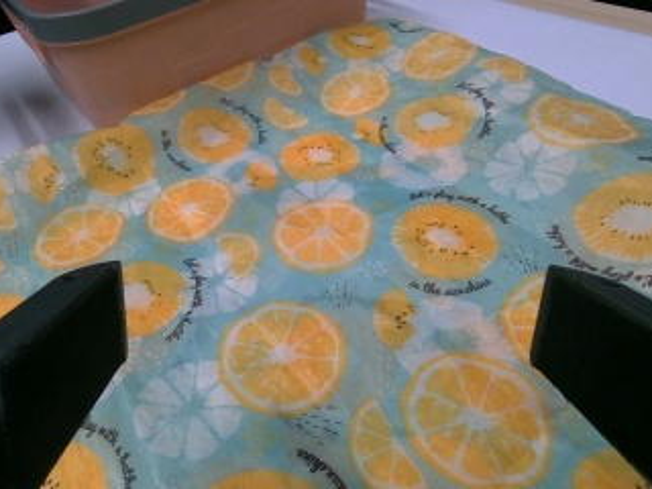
**Question:** What is the depth value of the spot at 600,131 (cm)? Roughly is fine.
**Answer:** 24 centimeters.

**Question:** Say the depth of the spot at 147,288. (Unit: cm) Roughly is fine.
**Answer:** 21 centimeters.

**Question:** Any idea how far the spot at 600,131 is from the spot at 422,451 (cm)? Roughly is fine.
**Answer:** 19 centimeters.

**Question:** camera to the spot at 567,31 distance pls
(Unit: cm) Roughly is fine.
**Answer:** 36 centimeters.

**Question:** Is it more than 34 centimeters from the camera to the spot at 453,212? Reply YES or NO.
**Answer:** NO.

**Question:** Please tell me the depth of the spot at 382,37 as seen from the camera. (Unit: cm) Roughly is fine.
**Answer:** 32 centimeters.

